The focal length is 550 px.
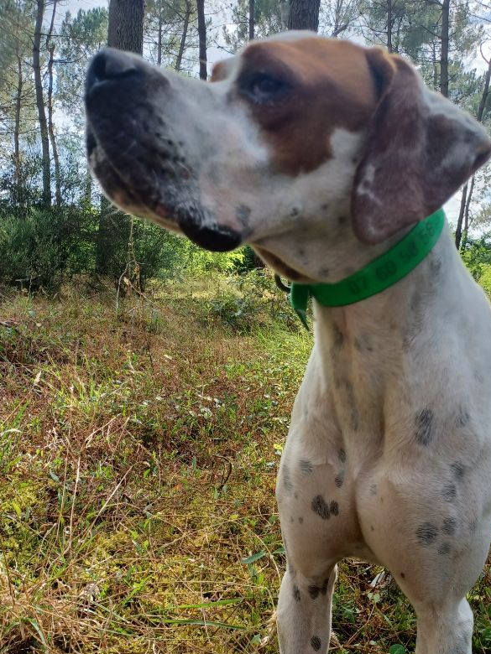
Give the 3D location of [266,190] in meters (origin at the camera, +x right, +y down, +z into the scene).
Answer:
(0.05, -0.31, 1.30)

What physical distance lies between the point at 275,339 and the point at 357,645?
4283 mm

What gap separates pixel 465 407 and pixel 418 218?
1.61 feet

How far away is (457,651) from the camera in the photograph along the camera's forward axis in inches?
54.6

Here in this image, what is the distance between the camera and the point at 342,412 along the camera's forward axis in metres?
1.51

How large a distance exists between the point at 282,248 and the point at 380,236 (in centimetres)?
25

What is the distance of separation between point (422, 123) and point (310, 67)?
0.97ft

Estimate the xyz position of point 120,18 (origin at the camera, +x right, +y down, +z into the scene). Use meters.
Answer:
(-1.74, -4.30, 8.06)

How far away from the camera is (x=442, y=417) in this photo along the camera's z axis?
4.49ft

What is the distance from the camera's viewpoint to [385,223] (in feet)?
4.14

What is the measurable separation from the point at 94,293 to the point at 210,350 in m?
3.45

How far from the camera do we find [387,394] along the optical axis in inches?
56.0

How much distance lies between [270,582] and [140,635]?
615mm

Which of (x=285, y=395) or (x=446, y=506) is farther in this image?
(x=285, y=395)

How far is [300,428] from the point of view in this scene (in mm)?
1610

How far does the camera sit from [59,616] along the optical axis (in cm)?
201

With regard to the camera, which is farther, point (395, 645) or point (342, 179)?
point (395, 645)

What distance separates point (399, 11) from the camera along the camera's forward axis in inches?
734

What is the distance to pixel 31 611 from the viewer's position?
1996 millimetres

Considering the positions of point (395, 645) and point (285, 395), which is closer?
point (395, 645)

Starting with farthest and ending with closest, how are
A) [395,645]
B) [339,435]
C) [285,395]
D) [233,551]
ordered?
1. [285,395]
2. [233,551]
3. [395,645]
4. [339,435]

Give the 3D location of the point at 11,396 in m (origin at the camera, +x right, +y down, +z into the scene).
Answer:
(-1.69, 0.50, 4.01)

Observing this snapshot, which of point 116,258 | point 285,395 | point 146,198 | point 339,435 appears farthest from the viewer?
point 116,258
